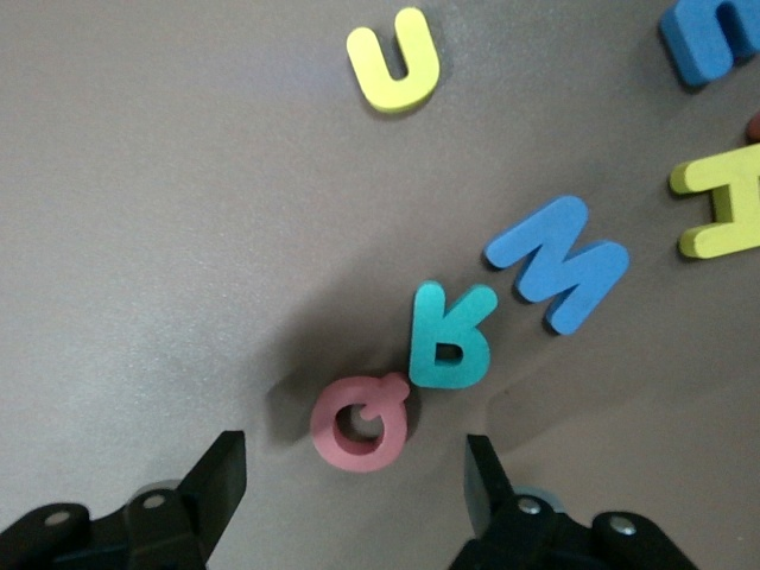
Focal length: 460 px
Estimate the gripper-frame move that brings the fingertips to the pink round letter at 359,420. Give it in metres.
0.002 m to the right, 0.016 m up, 0.001 m back

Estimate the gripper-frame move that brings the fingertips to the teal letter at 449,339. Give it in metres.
0.031 m to the right, 0.048 m up, 0.014 m back

